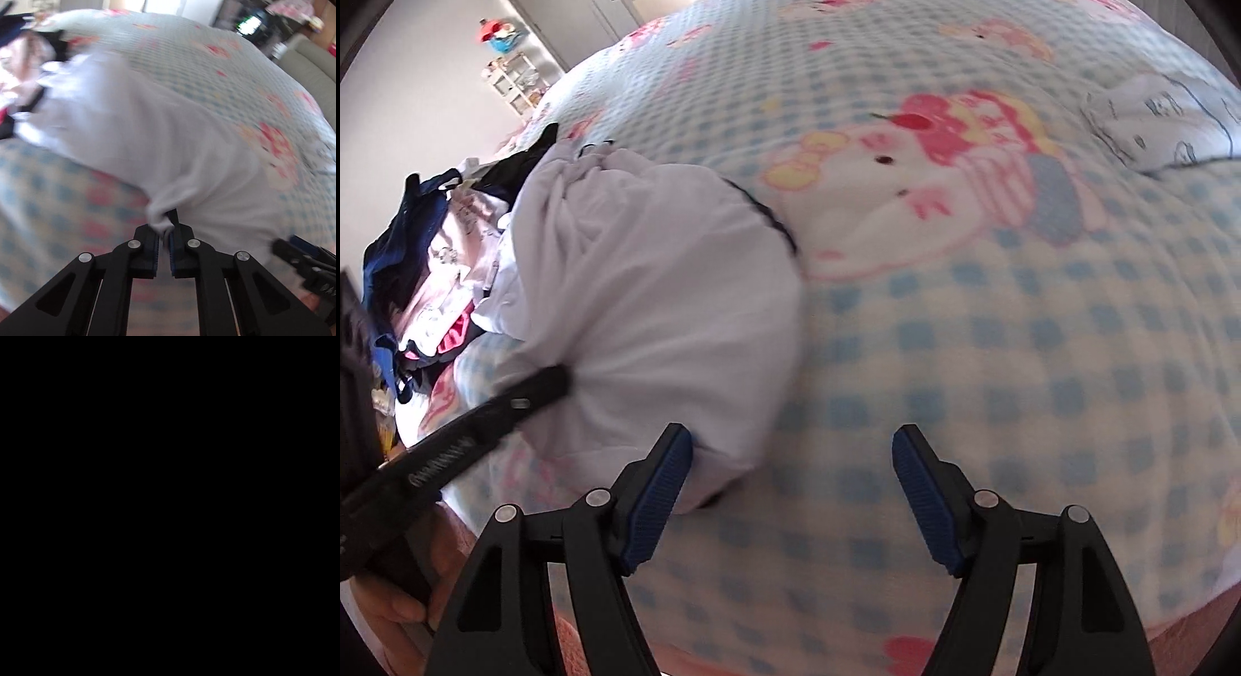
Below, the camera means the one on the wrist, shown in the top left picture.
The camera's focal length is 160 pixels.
| depth reading for the white garment at (119, 123) (cm) | 14.9 |
| the spot at (104, 155) z distance from camera (cm) | 15.0 |
| the spot at (61, 178) depth (cm) | 13.5 |
| farther from viewpoint the spot at (205, 46) vs the spot at (179, 87) | spot at (205, 46) |
| distant one of the spot at (197, 94), the spot at (110, 239) | spot at (197, 94) |
